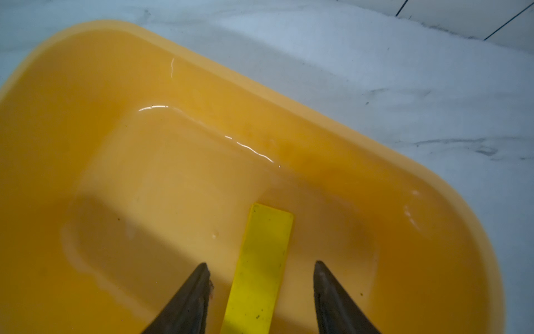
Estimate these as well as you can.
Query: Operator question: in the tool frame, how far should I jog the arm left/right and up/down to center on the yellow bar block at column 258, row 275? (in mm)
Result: left 1 mm and down 27 mm
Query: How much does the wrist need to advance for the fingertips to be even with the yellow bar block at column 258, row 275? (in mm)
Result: 18 mm
